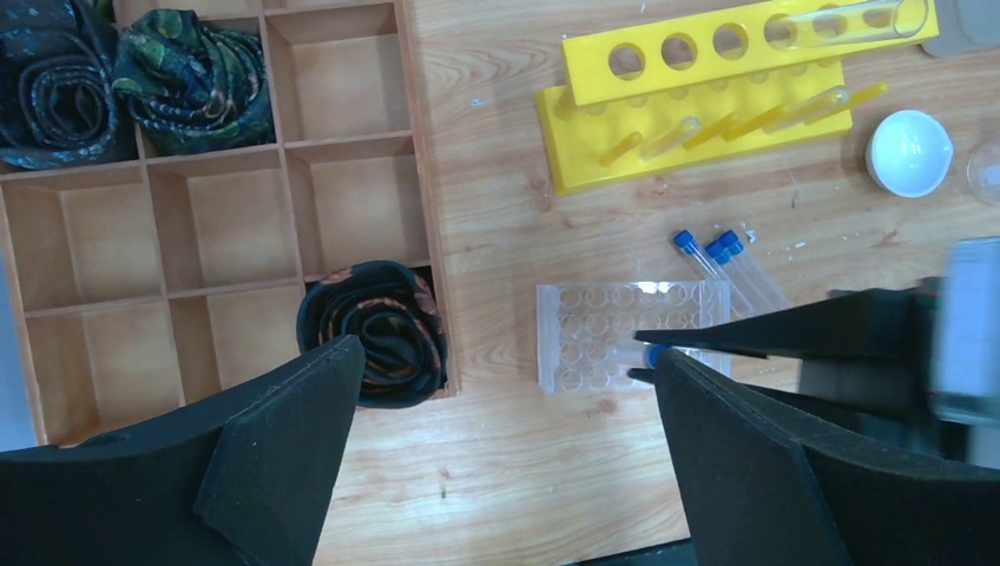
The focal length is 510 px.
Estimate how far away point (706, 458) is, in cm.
10.9
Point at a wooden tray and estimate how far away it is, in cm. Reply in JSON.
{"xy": [168, 250], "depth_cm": 32.1}
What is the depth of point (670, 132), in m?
0.31
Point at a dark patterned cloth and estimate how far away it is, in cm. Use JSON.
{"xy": [373, 303], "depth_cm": 30.3}
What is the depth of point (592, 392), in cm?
38.7
